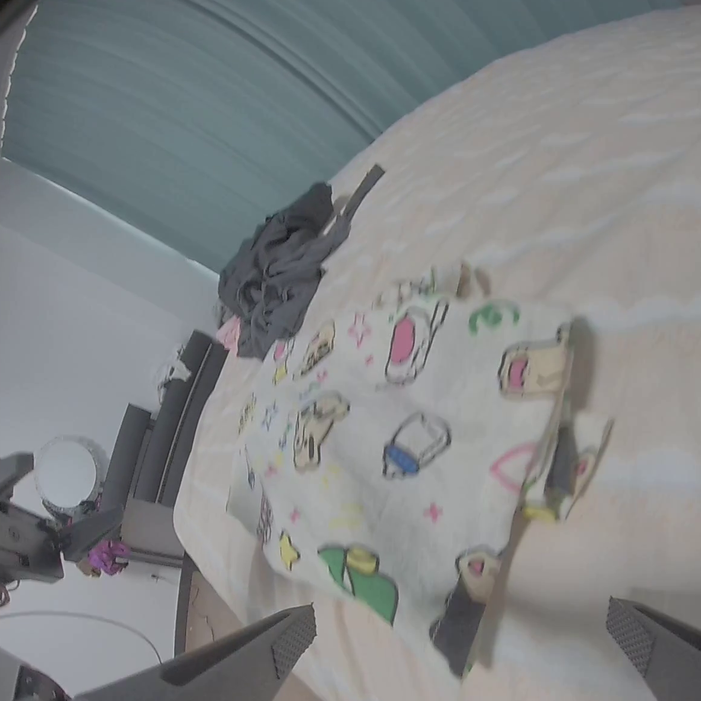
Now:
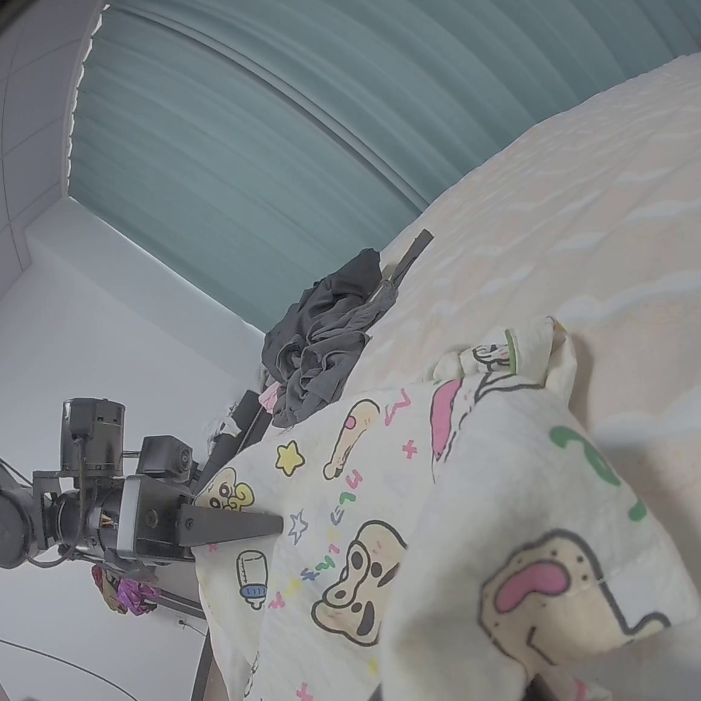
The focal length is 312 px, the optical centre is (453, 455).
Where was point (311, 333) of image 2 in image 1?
[268, 268]
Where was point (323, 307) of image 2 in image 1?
[277, 241]
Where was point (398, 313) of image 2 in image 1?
[352, 247]
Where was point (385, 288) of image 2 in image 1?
[337, 221]
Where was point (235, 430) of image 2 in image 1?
[186, 373]
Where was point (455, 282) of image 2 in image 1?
[402, 222]
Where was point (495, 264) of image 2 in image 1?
[436, 209]
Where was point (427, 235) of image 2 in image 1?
[379, 169]
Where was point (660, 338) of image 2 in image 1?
[534, 275]
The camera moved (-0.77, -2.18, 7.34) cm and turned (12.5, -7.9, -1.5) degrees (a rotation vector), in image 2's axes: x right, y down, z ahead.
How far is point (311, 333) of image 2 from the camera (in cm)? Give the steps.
Same point in image 1: (268, 268)
Lens distortion: too large to triangulate
Depth ≈ 51.7 cm
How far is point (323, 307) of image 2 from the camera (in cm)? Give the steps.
Same point in image 1: (277, 241)
Lens distortion: too large to triangulate
Depth ≈ 55.4 cm
